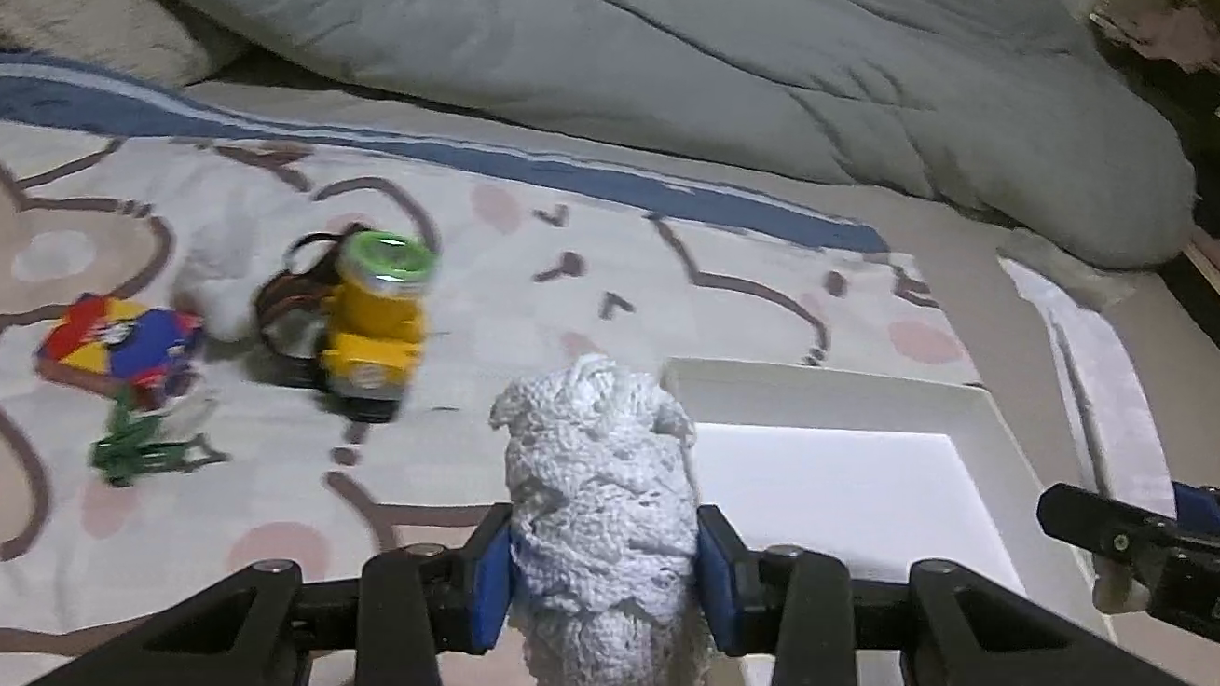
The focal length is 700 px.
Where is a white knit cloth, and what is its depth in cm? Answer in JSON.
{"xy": [610, 623], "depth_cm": 12.0}
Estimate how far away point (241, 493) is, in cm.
30.3
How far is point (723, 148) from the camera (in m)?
0.707
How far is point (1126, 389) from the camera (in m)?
0.200
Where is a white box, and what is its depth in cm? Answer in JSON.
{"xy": [884, 475], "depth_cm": 44.8}
